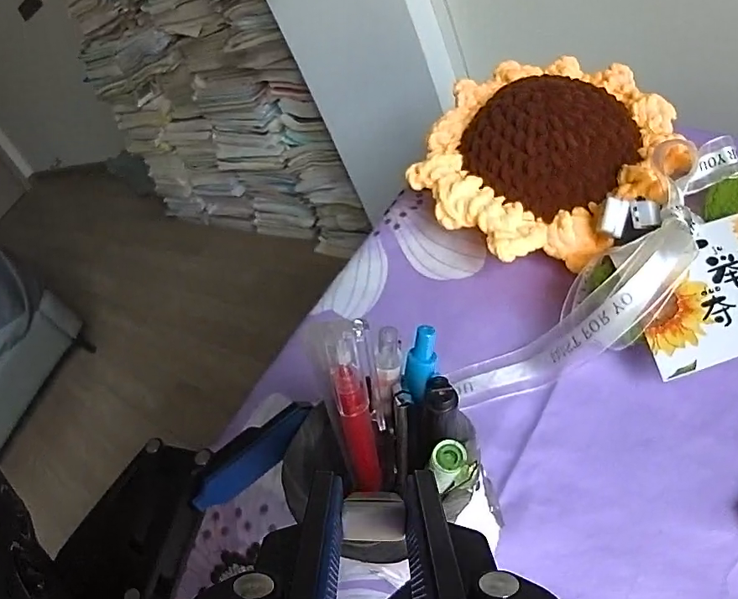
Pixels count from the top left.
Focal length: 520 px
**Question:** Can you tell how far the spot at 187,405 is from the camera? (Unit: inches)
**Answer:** It's about 43.6 inches away.

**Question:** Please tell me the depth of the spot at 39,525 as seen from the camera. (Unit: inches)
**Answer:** It's roughly 39.2 inches from the lens.

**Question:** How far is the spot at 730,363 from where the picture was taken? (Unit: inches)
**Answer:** Approximately 9.6 inches.

